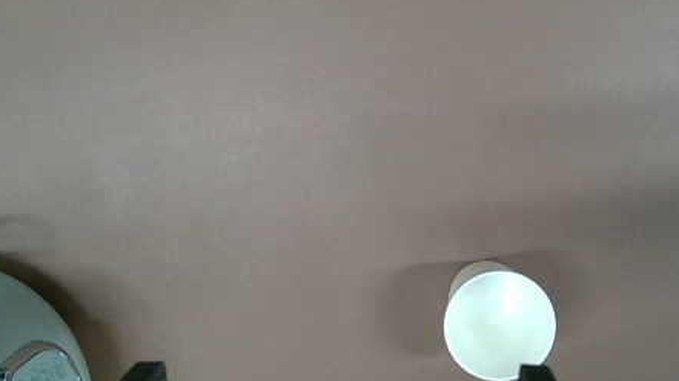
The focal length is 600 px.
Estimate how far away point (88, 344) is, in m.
0.513
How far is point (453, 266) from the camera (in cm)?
49.1
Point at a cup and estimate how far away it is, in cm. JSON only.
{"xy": [520, 324], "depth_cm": 44.1}
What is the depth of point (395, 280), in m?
0.494
